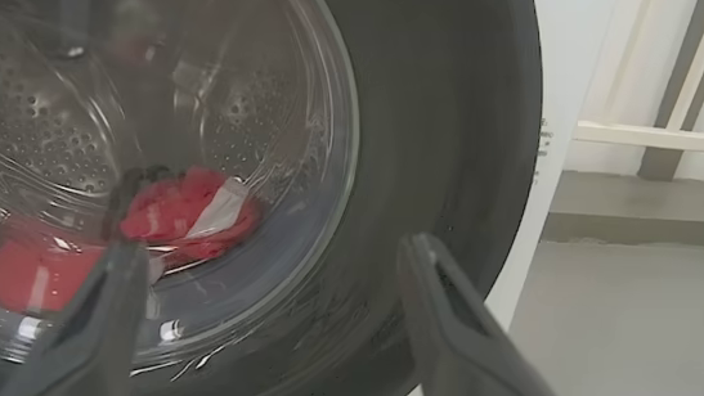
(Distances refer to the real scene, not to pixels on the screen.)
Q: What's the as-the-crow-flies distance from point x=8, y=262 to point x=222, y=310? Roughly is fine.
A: 6 inches.
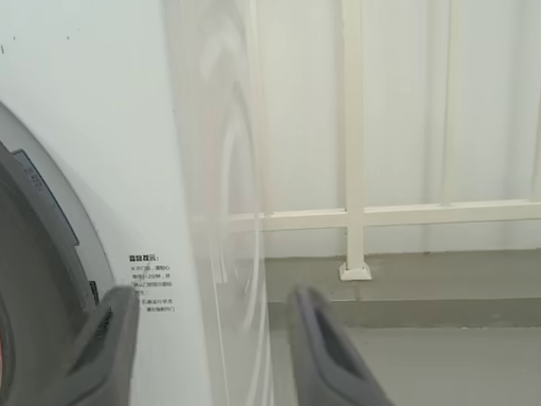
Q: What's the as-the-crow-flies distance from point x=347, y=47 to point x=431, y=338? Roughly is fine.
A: 24 inches.
